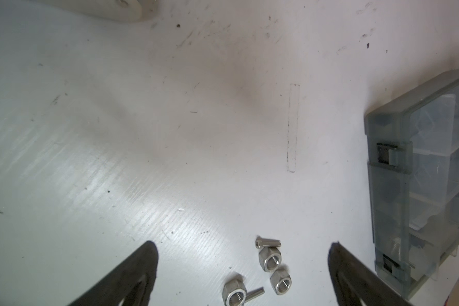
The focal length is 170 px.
the silver nut at pixel (x=280, y=280) L/R of the jaws ... Right.
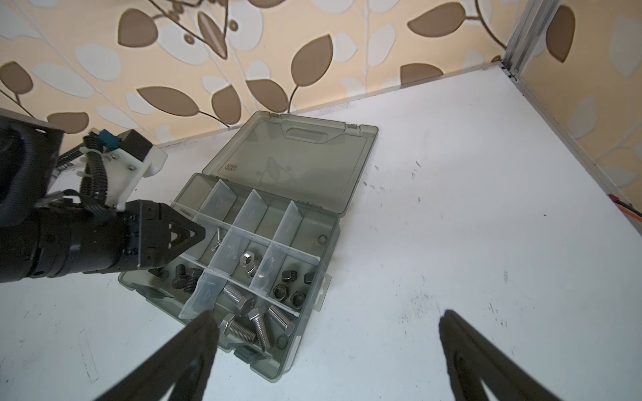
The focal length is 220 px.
the grey organiser box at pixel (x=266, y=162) L/R of the jaws ... Left.
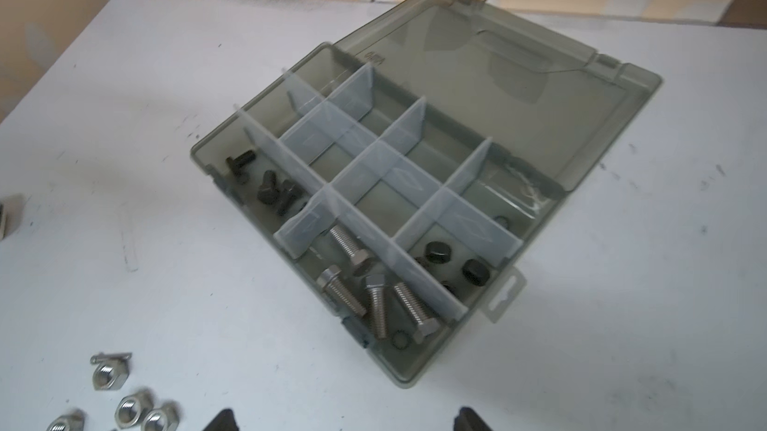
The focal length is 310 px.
the shiny silver hexagonal metal nut at pixel (x=133, y=407) L/R of the jaws ... Left.
